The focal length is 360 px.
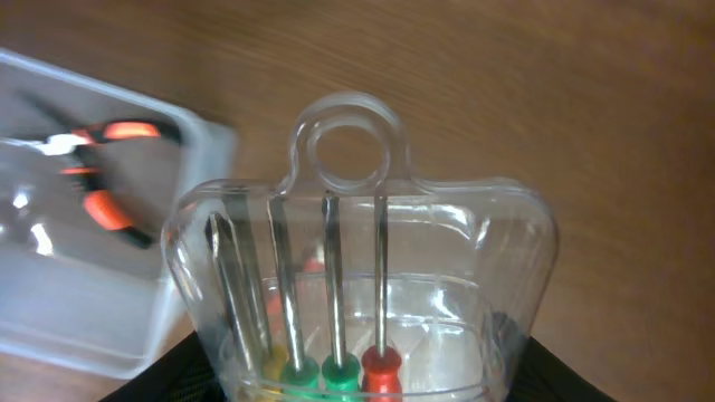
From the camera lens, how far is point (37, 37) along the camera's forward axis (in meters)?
0.294

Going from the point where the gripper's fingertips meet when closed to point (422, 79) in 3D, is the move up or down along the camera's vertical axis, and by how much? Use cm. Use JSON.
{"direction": "up", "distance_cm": 13.5}

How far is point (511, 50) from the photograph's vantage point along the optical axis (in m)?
0.298

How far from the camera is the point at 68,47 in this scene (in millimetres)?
295

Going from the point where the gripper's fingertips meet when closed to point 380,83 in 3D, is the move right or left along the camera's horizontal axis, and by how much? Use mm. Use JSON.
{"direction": "right", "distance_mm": 22}

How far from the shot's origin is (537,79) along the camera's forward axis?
0.302 meters

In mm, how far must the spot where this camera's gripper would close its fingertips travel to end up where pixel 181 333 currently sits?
311

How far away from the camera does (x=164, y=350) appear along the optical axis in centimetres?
34.6

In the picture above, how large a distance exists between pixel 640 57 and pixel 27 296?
0.584 meters

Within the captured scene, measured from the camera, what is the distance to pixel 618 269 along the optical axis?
1.088ft

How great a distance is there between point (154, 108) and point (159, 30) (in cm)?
6.3

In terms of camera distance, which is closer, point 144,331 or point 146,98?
point 146,98

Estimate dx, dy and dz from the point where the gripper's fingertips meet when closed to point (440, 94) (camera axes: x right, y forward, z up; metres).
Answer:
(0.073, 0.209, 0.123)

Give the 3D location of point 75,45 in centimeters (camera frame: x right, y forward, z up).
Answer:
(-22.9, 29.5, 12.7)

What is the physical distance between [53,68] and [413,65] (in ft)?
0.981

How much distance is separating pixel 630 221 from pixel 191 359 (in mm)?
379

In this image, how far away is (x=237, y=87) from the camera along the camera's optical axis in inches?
11.92

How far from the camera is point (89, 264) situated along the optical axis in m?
0.329

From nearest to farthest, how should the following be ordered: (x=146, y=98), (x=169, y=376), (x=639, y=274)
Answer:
(x=169, y=376) < (x=146, y=98) < (x=639, y=274)

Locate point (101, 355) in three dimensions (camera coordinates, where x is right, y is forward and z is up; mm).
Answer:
(-245, 347, -151)

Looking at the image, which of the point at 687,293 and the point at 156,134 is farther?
the point at 687,293

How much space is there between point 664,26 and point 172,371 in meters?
0.407

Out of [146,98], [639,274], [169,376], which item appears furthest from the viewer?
[639,274]

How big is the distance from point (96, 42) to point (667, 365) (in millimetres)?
595

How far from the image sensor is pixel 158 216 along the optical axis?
320mm

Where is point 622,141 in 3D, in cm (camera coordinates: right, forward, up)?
(23.3, 31.1, 5.1)
